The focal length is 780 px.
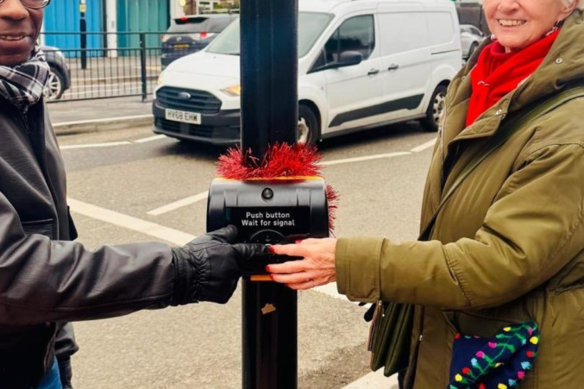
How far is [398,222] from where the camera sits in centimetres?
691

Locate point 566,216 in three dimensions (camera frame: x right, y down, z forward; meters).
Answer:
(0.61, 0.05, 1.74)

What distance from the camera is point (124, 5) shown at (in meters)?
33.8

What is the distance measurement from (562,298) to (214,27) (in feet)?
58.7

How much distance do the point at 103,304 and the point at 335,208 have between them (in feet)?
2.05

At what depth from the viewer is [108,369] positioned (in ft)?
13.3

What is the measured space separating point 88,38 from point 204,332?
28.4 metres

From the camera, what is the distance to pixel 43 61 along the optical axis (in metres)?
1.90

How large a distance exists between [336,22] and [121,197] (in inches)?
152

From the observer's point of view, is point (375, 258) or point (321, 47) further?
point (321, 47)

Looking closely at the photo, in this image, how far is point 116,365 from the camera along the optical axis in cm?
410

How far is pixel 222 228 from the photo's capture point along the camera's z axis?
1.75 metres

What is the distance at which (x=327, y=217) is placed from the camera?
5.73 feet

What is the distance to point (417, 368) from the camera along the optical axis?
209 centimetres

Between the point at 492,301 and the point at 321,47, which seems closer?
the point at 492,301

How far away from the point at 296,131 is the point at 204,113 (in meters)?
7.49

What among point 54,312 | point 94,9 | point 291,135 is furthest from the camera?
point 94,9

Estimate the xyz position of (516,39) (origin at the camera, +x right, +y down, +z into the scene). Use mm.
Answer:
(582, -403, 2035)

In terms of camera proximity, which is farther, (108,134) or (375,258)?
(108,134)

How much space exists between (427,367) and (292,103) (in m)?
0.78

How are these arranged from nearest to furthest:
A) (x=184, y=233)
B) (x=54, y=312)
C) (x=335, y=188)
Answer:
(x=54, y=312)
(x=184, y=233)
(x=335, y=188)

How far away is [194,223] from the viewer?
6.71 meters

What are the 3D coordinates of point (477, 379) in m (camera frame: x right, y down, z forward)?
(0.44, 0.44, 1.87)
